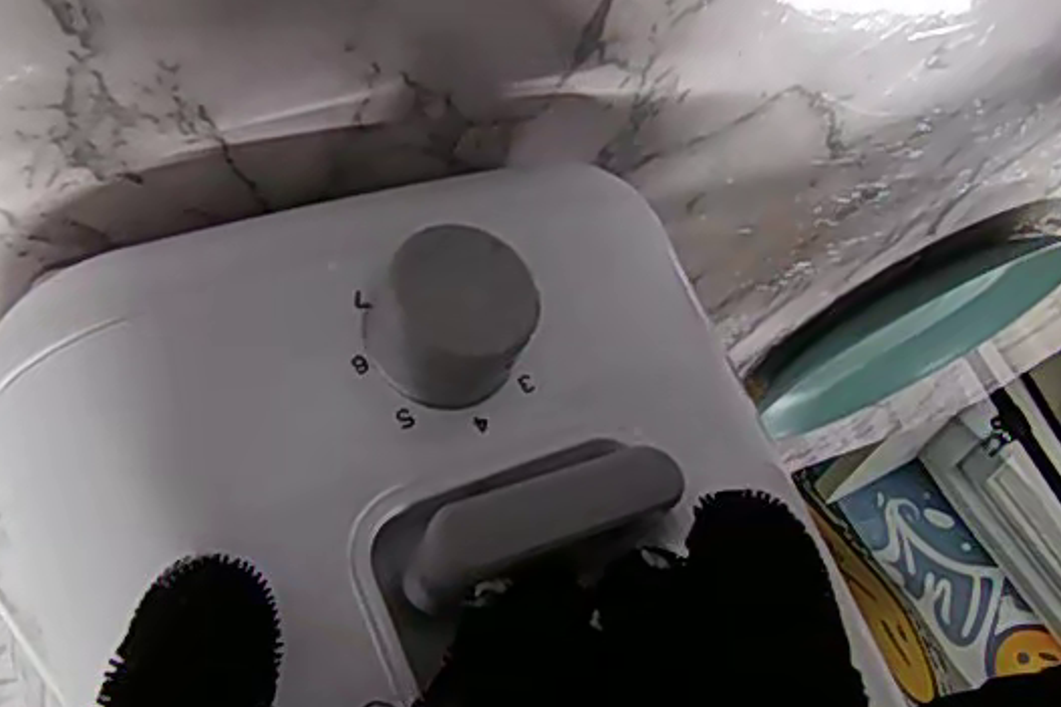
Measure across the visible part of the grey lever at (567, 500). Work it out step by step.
Physical size ≈ 4.7 cm
Edges: (403, 579), (667, 453)
Apparent size = √((667 − 403)² + (579 − 453)²) = 293 px
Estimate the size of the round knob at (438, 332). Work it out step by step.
Physical size ≈ 2.8 cm
Edges: (402, 393), (496, 238)
Apparent size = √((496 − 402)² + (393 − 238)²) = 181 px
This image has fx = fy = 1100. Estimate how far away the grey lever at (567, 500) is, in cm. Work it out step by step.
Depth = focal length × physical size / apparent size = 1100 × 4.7 / 293 = 17.6 cm
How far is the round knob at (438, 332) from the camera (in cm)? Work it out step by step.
Depth = focal length × physical size / apparent size = 1100 × 2.8 / 181 = 17.0 cm
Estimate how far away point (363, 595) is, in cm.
15.9
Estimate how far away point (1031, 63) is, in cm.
32.9
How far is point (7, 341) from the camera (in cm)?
17.6
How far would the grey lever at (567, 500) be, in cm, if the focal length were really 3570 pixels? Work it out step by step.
Depth = focal length × physical size / apparent size = 3570 × 4.7 / 293 = 57.3 cm
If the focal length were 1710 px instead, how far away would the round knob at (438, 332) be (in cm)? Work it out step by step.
Depth = focal length × physical size / apparent size = 1710 × 2.8 / 181 = 26.5 cm
